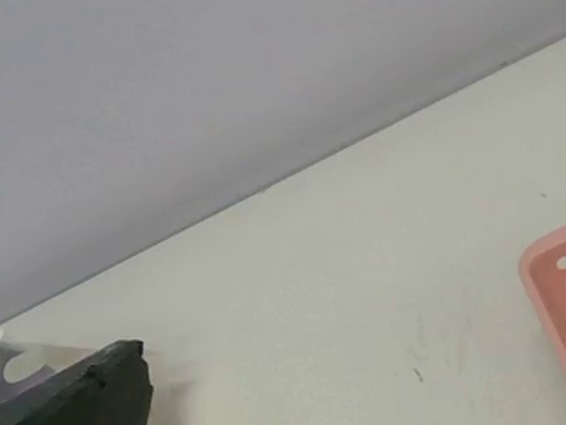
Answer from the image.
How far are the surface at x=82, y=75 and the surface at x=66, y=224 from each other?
0.162 m
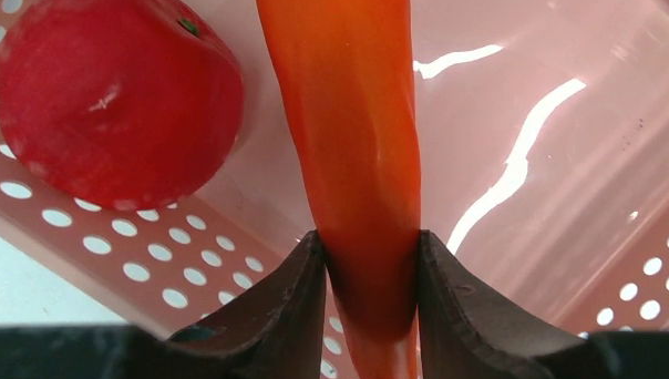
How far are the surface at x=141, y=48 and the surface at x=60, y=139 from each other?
0.036 m
